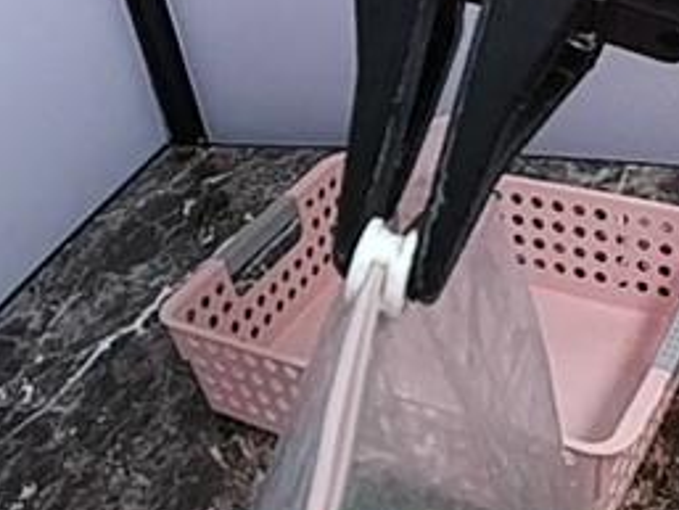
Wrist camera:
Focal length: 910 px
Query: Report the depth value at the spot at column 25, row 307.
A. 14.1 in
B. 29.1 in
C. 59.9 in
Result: B
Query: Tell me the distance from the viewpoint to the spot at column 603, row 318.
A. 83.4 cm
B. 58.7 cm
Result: B
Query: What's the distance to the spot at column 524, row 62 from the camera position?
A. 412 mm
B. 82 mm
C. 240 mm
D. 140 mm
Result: D
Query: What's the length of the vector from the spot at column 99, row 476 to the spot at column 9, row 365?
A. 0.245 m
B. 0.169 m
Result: B
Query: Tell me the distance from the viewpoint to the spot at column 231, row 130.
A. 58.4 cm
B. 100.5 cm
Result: B
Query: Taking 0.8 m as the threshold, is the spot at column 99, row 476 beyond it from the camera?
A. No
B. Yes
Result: A
